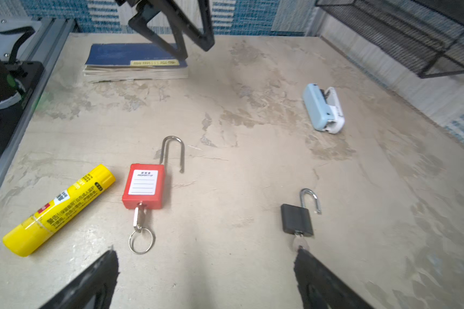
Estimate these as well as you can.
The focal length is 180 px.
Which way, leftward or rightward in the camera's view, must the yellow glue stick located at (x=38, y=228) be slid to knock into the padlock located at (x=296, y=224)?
rightward
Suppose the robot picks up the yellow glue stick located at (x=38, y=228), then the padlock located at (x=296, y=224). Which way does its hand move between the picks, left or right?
right
